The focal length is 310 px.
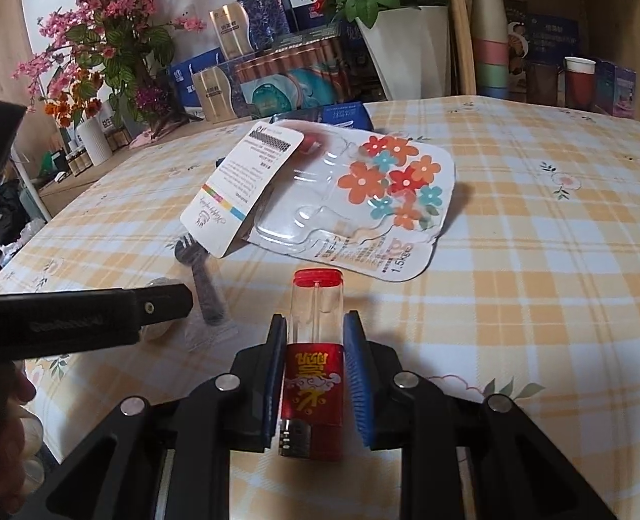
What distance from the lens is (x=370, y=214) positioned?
0.648 ft

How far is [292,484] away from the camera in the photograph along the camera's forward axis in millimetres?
96

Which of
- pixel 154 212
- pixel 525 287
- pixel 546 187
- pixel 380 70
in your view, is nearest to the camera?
pixel 525 287

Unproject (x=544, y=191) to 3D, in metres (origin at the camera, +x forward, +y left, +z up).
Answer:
(0.196, -0.178, 0.052)

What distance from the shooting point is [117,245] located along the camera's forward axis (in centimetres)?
27.9

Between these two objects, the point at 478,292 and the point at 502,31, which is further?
the point at 502,31

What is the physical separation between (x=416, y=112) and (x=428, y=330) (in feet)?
1.201

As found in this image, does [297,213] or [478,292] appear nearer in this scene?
[478,292]

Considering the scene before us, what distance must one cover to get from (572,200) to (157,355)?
1.012 ft

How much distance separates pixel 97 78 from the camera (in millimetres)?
797

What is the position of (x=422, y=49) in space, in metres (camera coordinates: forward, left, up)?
(0.409, -0.173, 0.346)

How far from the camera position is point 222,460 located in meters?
0.055

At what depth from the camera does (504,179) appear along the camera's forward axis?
8.61 inches

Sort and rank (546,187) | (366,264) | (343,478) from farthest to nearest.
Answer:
(546,187) > (366,264) > (343,478)

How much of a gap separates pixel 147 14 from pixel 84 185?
675mm

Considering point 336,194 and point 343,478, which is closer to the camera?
point 343,478

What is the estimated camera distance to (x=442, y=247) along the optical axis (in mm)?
177

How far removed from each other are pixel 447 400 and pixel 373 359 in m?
0.027

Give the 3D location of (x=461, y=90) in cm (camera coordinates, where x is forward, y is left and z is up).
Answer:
(44.3, -24.8, 29.2)

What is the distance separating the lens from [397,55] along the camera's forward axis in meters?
0.429

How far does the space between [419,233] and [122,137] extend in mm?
1361

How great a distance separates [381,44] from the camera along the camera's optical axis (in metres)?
0.426

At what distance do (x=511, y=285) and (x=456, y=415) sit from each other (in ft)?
0.336
